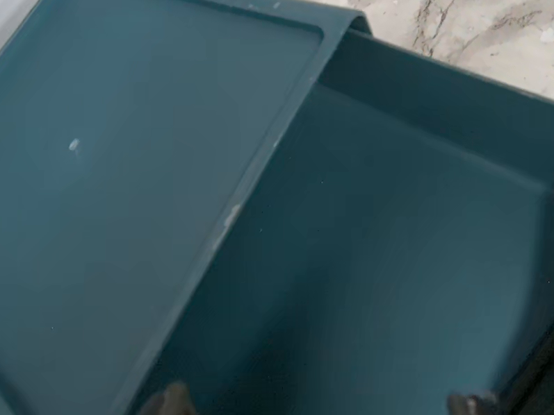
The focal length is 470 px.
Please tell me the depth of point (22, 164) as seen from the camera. 21.0 centimetres.
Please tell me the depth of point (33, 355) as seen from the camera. 17.1 centimetres.
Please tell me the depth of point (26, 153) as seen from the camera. 21.2 centimetres.
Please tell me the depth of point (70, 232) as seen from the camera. 18.4 centimetres.
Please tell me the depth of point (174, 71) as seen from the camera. 19.1 centimetres.
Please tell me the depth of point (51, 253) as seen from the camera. 18.4 centimetres.
